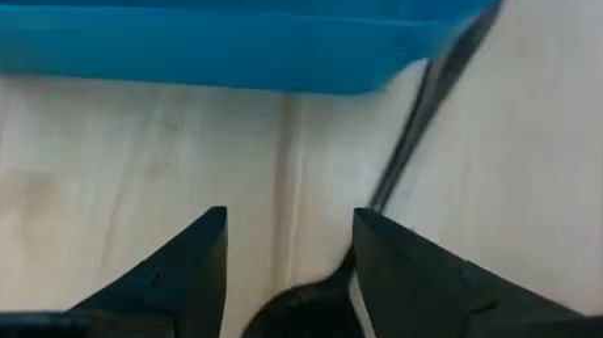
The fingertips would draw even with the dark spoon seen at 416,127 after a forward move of 40 millimeters.
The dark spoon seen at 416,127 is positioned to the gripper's right.
